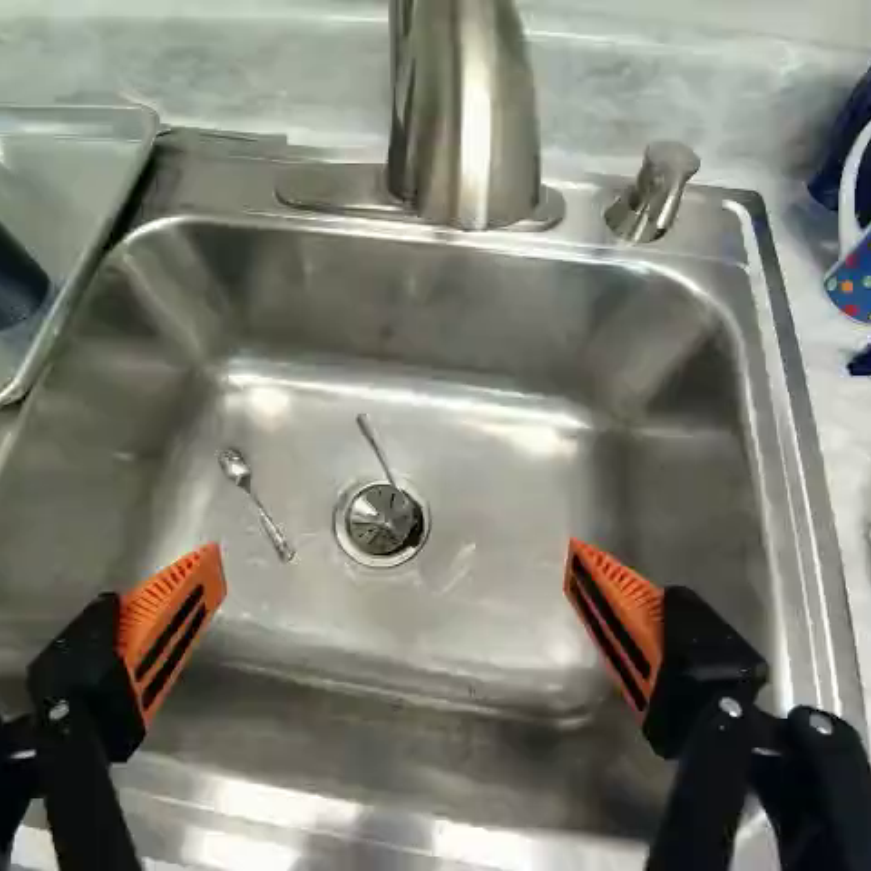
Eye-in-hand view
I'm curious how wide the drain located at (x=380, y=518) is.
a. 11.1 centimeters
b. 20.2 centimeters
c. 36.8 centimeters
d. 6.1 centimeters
a.
